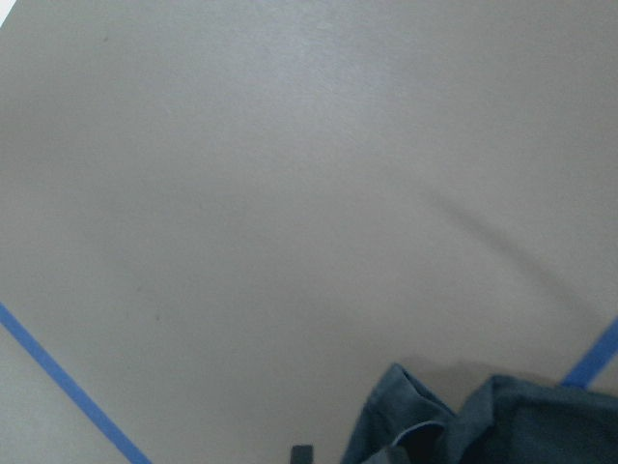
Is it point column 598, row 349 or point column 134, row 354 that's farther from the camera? Point column 134, row 354.
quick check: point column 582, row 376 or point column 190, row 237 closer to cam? Point column 582, row 376.
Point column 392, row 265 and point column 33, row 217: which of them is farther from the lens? Point column 33, row 217.
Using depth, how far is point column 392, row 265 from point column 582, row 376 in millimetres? Approx. 98 mm.
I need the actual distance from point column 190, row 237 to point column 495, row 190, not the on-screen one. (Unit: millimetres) Approx. 167 mm.
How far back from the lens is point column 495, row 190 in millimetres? Approx. 214 mm.
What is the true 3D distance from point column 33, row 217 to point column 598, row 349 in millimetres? Approx. 329 mm.
